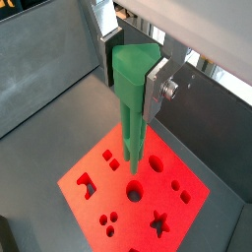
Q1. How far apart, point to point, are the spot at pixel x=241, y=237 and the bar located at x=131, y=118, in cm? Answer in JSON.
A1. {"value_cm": 31.3}

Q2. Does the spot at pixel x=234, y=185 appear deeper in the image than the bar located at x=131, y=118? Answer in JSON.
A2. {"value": true}

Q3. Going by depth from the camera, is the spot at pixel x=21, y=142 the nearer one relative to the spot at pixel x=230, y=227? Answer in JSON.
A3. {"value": false}

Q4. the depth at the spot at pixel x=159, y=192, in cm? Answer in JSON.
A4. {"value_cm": 31.5}

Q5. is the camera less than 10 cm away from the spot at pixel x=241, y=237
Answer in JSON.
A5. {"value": false}

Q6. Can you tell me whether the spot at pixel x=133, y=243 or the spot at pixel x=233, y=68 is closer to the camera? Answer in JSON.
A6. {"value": "spot at pixel x=233, y=68"}

